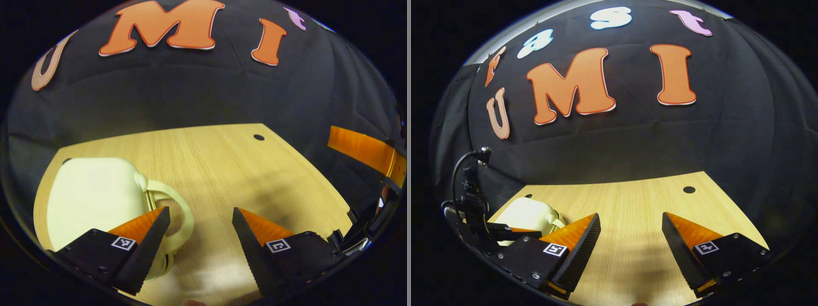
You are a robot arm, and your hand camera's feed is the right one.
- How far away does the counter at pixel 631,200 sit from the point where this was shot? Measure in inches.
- 19.9in.
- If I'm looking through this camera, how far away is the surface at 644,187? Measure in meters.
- 0.579m.
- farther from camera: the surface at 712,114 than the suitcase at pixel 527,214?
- Yes.
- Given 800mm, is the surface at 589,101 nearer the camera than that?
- Yes.
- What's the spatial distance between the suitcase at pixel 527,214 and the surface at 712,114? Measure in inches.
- 28.9in.
